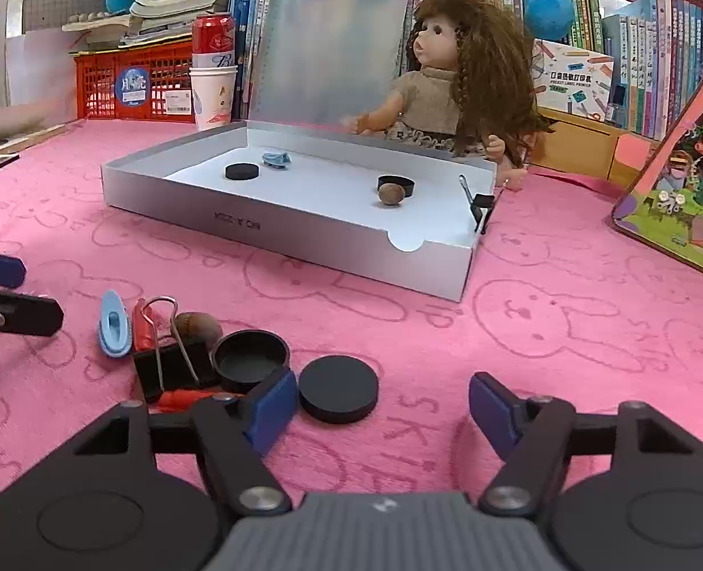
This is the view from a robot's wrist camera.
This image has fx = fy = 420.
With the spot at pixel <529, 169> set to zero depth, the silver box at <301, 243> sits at -266 millimeters.
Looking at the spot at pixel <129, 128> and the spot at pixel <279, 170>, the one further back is the spot at pixel <129, 128>.
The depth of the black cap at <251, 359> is 175 millimeters.
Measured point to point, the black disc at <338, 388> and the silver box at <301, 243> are 114 millimeters apart.
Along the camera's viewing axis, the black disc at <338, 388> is 168 millimeters out.
